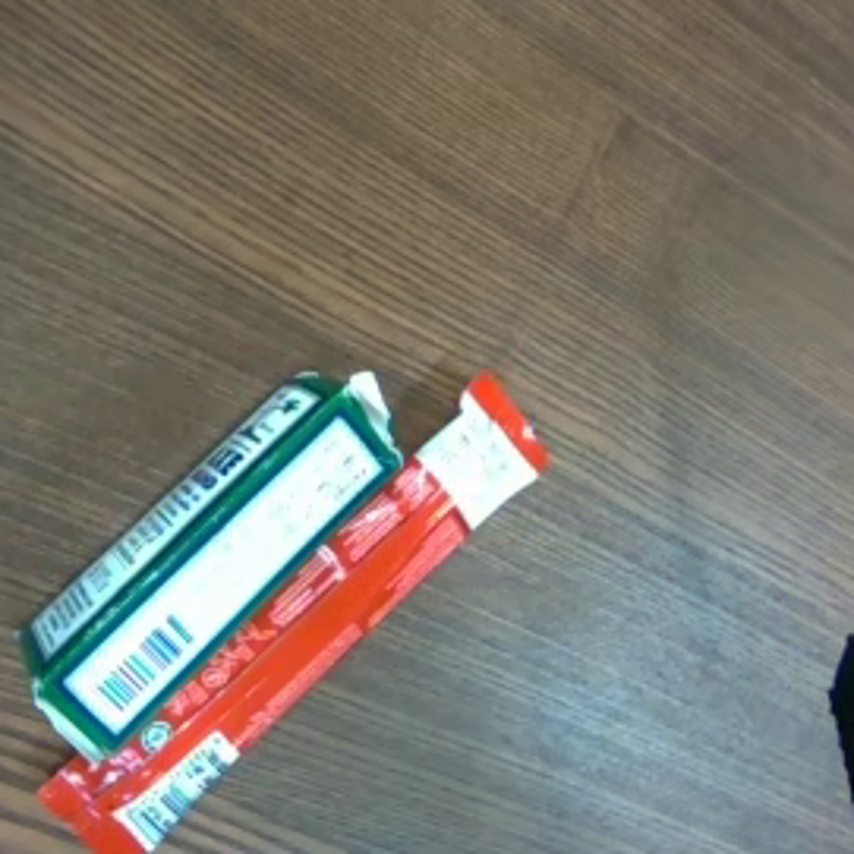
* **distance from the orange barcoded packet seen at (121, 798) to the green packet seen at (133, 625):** 58 mm.
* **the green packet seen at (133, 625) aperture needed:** 33 mm.
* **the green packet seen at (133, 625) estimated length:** 100 mm.
